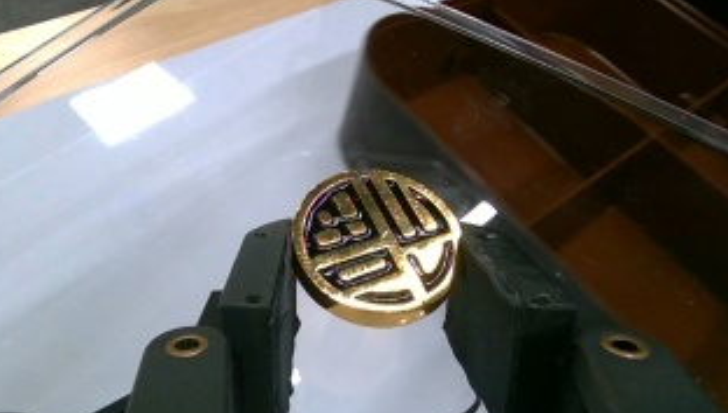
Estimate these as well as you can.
Operator: Relative to the camera, is the point at column 43, row 68 farther off than the point at column 281, row 262? True or false?
Robot: true
Operator: From this vantage point, how far off is the point at column 225, row 243? No need to be exact. Don't use digits.
Robot: twenty-four centimetres
Operator: Could you tell me how far apart the point at column 57, row 278 and the point at column 281, row 262 really are? No need to be exact. Don't use digits.
Robot: seventeen centimetres
Operator: In terms of depth, which comes first from the camera: the point at column 488, row 330 or the point at column 57, row 278?
Robot: the point at column 488, row 330
Operator: I'm checking: the point at column 507, row 38 further than 70 centimetres from the camera? True or false?
Robot: false
Operator: Tell me how far into the scene the point at column 192, row 24 sits, measured from the camera. No need to be exact. Don't use digits.
Robot: thirty-three centimetres
Operator: How far is the point at column 43, row 68 away from the point at column 225, row 243? No need to be exact. Don't use digits.
Robot: sixteen centimetres
